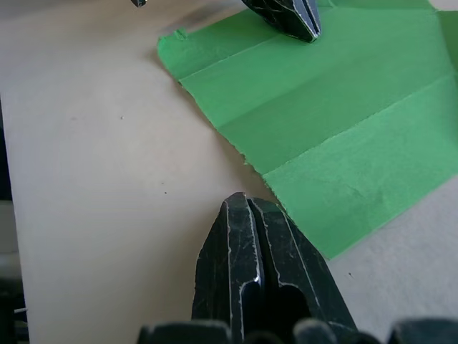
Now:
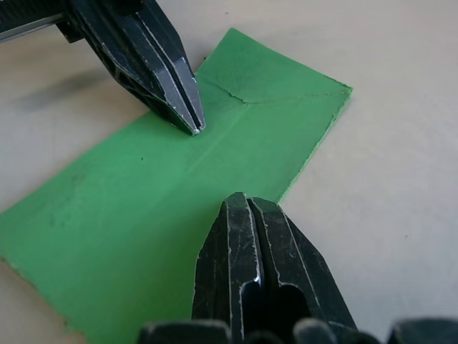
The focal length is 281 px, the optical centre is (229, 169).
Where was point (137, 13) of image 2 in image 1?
out of view
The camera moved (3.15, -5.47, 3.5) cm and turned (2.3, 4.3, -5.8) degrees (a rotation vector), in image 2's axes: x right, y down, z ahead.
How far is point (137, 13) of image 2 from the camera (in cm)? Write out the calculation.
Same point in image 1: out of view, so can't triangulate
Depth ≈ 11.1 cm
